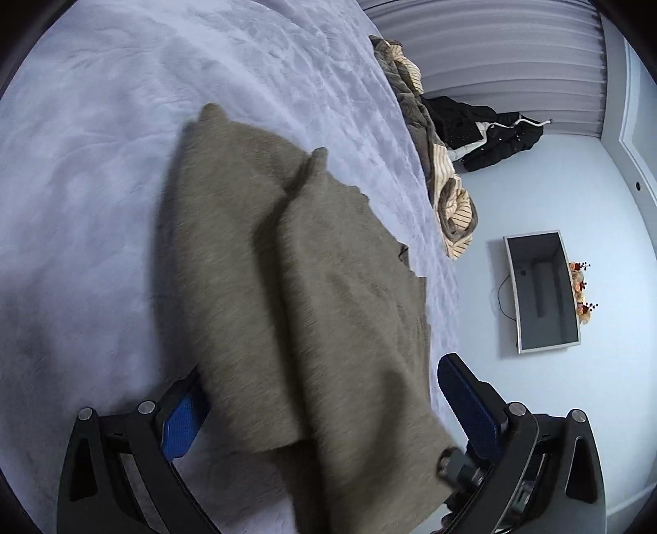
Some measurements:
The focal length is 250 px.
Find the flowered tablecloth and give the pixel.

Not visible

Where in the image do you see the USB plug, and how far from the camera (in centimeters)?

Can't see any USB plug

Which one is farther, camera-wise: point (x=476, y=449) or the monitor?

monitor

